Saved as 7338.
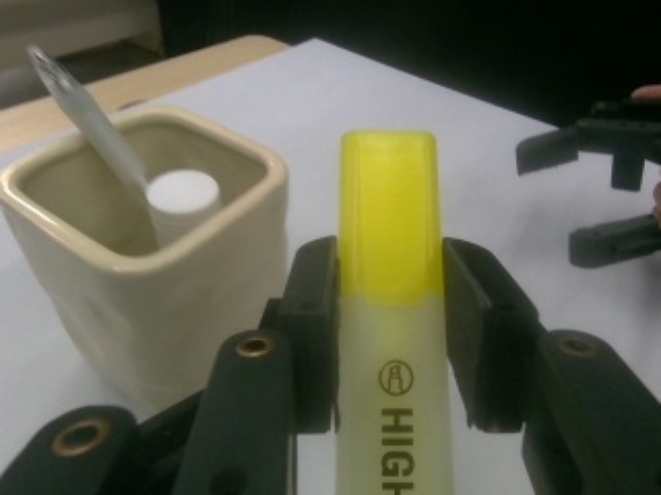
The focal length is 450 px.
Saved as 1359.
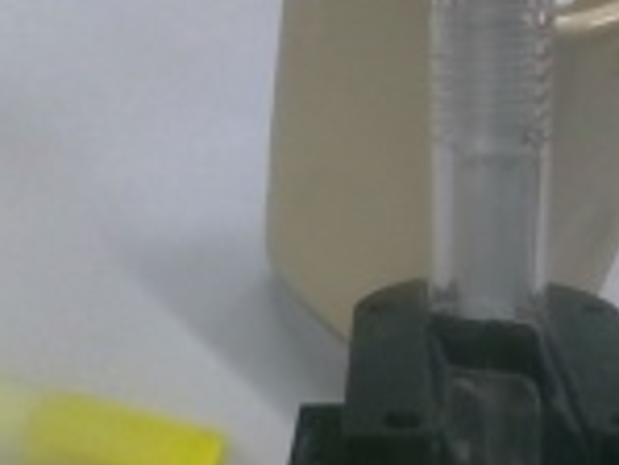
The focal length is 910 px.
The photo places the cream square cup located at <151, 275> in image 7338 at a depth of 13.4 cm.
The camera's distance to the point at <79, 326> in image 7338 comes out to 17.6 cm.
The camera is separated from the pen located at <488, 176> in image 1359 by 8.9 cm.
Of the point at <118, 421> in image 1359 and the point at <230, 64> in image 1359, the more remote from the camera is the point at <230, 64> in image 1359.
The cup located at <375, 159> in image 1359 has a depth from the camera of 20.5 cm.
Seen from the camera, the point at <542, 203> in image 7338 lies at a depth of 35.8 cm.
